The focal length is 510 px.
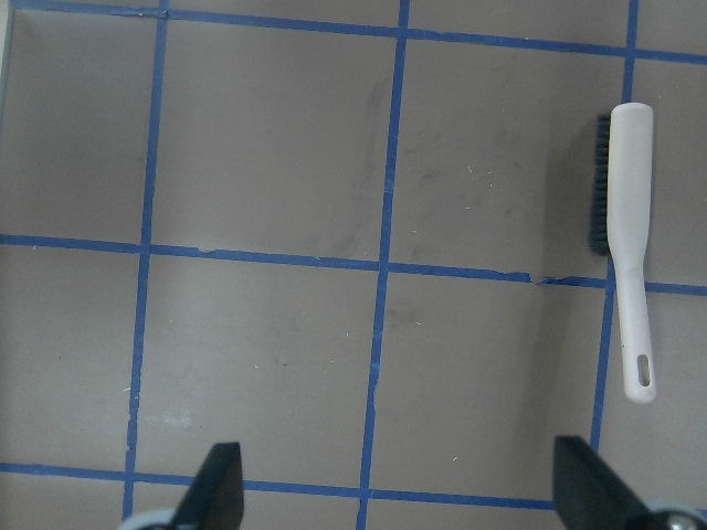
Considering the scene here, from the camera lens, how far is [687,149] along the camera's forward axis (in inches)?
20.65

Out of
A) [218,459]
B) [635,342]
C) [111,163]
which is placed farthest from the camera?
[111,163]

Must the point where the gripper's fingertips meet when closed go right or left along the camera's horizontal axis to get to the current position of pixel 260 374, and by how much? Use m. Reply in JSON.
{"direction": "left", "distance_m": 0.110}

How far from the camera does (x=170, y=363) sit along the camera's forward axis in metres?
0.526

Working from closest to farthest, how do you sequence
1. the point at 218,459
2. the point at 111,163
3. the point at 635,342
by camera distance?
the point at 218,459 → the point at 635,342 → the point at 111,163

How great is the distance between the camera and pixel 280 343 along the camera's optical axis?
52.7 centimetres

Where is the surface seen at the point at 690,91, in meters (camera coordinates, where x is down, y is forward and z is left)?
(-0.180, 0.522, -0.344)

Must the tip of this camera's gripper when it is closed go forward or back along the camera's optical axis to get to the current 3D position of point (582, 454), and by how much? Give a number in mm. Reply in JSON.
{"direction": "back", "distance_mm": 29}

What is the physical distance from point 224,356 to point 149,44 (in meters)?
0.323

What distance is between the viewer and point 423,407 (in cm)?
53.2

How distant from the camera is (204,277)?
0.523 meters

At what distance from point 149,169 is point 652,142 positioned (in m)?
0.488

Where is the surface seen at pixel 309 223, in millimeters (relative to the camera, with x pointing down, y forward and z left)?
(-44, 523, 46)

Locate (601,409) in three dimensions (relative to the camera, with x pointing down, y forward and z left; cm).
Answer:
(14.9, 53.6, -25.8)

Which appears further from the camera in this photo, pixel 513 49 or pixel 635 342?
pixel 513 49

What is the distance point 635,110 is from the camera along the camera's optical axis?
472 millimetres

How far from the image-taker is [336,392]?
0.530 meters

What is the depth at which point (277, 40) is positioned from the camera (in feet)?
1.687

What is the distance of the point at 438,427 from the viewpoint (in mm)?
533

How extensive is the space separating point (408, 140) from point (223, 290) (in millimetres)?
242

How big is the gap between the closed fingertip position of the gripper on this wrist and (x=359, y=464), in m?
0.402

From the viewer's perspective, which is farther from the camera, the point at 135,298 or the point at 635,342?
the point at 135,298

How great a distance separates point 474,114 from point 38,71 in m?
0.440

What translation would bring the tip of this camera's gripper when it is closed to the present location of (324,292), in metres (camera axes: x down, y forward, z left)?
(-0.032, 0.365, 0.044)

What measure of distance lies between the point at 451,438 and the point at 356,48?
412 millimetres

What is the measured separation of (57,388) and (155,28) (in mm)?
379

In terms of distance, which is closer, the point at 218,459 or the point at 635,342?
the point at 218,459
